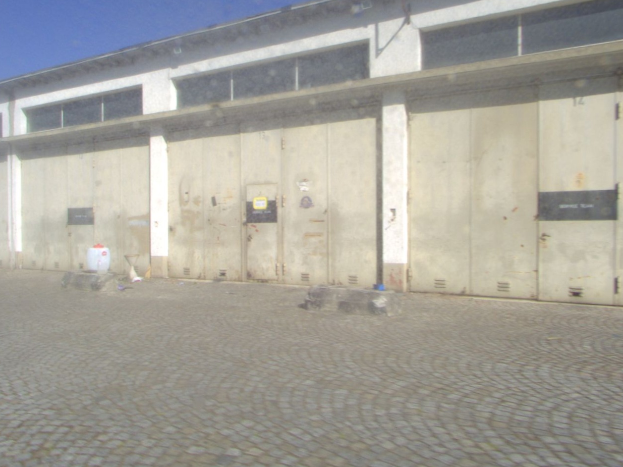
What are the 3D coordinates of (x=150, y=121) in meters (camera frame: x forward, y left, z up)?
(12.00, 4.08, 2.74)

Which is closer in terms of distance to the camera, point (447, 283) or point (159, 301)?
point (159, 301)

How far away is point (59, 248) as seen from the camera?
13817mm

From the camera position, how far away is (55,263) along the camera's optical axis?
13.9 meters

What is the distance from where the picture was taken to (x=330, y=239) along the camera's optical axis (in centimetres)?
1018

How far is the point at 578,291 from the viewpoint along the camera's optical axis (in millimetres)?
8329

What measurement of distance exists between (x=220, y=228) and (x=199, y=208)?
79cm

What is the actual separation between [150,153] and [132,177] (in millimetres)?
864

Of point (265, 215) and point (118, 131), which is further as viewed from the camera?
point (118, 131)

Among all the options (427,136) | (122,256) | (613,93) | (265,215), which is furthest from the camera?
(122,256)

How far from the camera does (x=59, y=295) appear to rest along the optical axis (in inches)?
357

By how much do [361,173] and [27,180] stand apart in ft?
35.7

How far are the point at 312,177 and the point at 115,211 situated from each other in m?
5.91

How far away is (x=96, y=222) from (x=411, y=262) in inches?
344

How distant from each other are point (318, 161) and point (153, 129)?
15.1ft

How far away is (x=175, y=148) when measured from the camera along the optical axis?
39.0 ft

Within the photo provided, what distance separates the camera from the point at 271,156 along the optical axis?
10.7 metres

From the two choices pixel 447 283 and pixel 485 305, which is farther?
pixel 447 283

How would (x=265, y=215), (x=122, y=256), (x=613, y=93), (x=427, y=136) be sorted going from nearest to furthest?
(x=613, y=93), (x=427, y=136), (x=265, y=215), (x=122, y=256)

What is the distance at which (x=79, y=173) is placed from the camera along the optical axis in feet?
44.0

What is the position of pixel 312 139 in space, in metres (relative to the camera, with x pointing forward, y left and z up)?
(10.29, -0.01, 1.90)

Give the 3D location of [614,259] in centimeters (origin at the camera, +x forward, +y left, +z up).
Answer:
(815, -477, -39)

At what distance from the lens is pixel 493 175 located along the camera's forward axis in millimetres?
8856
